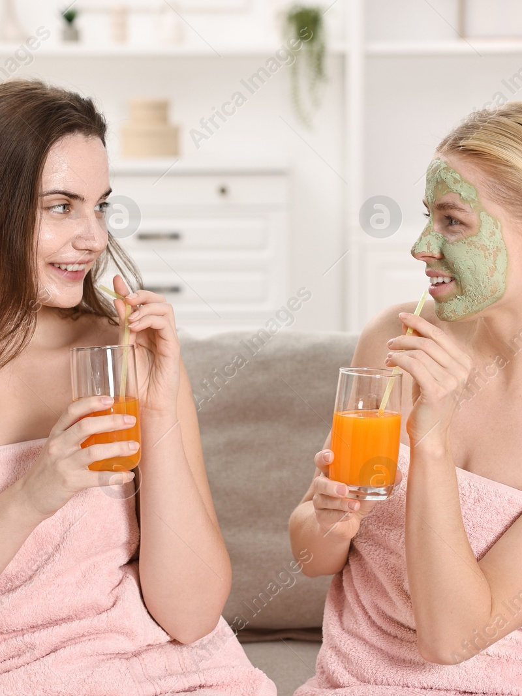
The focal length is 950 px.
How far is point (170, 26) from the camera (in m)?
4.594
